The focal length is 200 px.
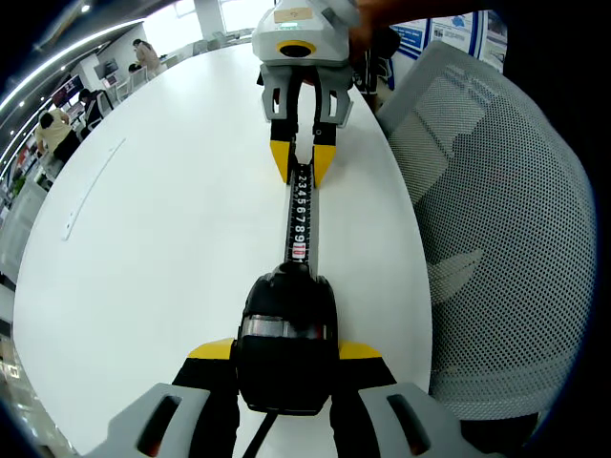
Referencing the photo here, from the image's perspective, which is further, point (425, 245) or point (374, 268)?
point (425, 245)

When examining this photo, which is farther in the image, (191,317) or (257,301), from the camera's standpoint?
(191,317)

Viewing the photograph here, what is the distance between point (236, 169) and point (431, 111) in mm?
287

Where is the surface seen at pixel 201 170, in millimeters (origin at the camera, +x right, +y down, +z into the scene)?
(-123, -95, 239)

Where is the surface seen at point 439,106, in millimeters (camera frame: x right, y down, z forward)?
(201, -188, 177)

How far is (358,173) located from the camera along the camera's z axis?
8.80 inches

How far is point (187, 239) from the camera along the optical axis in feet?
0.63

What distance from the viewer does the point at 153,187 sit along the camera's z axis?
0.23 meters

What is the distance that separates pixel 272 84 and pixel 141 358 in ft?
1.00

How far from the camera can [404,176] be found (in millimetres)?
251

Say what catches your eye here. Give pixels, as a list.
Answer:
- chair [495, 219]

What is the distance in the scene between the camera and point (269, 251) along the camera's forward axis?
184 millimetres

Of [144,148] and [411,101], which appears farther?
[144,148]

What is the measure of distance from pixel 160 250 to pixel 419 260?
27.2cm

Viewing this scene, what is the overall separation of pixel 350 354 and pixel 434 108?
31.3 centimetres

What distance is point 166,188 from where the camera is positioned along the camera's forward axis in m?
0.23

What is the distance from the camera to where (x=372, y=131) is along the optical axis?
10.47 inches

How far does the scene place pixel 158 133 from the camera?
1.028 ft
